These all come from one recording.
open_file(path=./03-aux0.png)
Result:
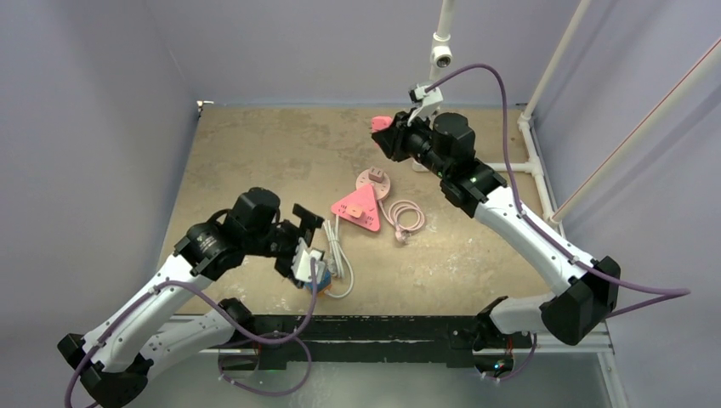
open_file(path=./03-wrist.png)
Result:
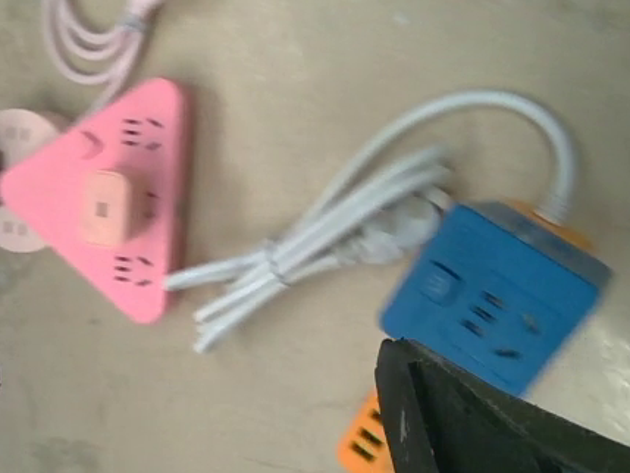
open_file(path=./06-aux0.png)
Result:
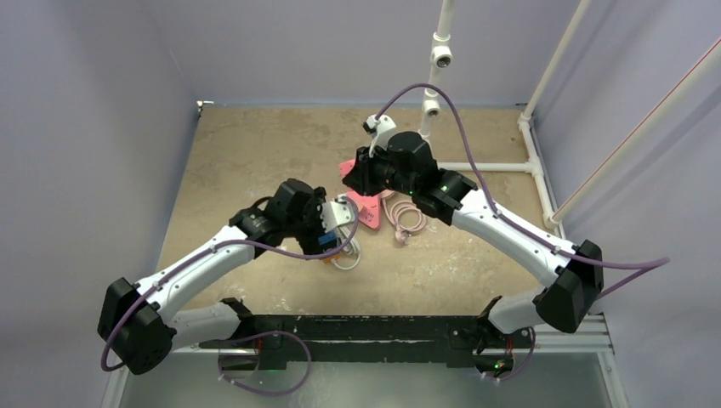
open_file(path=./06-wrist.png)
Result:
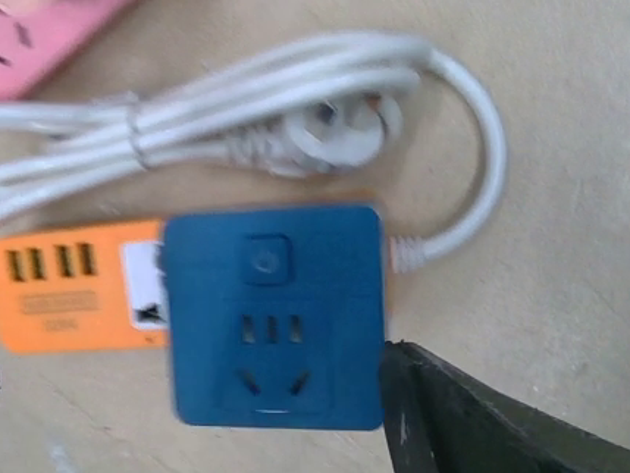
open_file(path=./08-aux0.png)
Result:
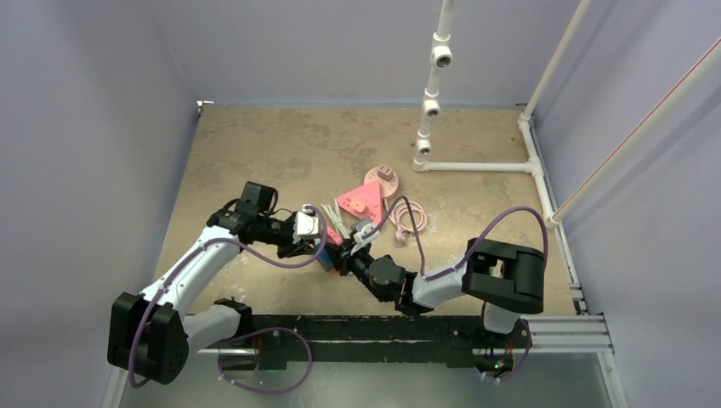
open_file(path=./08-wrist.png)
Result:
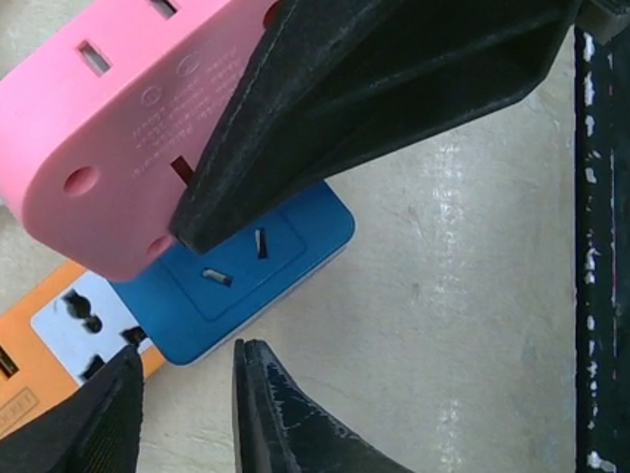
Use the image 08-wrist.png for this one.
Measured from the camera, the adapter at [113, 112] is 0.088 m away.
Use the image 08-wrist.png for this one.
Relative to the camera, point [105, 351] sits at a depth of 0.207 m.
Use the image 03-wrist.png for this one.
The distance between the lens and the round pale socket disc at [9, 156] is 0.417 m.
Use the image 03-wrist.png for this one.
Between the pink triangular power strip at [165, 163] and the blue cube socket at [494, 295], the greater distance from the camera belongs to the pink triangular power strip.
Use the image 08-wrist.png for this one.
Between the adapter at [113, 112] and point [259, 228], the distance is 0.070 m.
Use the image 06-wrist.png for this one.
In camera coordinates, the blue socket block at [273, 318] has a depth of 0.165 m.
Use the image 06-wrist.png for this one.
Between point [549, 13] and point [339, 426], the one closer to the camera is point [339, 426].
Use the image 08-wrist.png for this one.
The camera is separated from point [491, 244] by 0.259 m.
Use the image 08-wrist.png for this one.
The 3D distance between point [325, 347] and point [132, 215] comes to 0.147 m.
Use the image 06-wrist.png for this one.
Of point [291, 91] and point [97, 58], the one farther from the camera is point [97, 58].
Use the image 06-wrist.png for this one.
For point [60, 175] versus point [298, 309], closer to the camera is point [298, 309].
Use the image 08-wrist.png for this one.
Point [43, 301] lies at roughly 0.207 m from the camera.
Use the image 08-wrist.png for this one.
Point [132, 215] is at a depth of 0.112 m.
